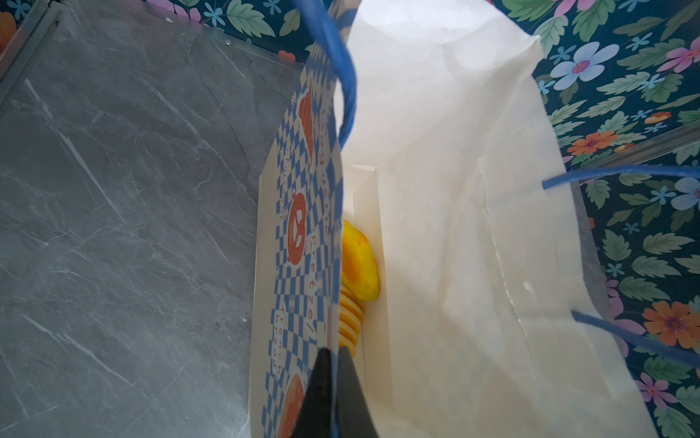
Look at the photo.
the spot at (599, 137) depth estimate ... 596 millimetres.
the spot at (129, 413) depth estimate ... 247 millimetres.
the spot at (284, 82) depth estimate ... 433 millimetres.
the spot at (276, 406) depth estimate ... 142 millimetres.
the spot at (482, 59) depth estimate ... 154 millimetres.
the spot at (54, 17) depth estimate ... 331 millimetres.
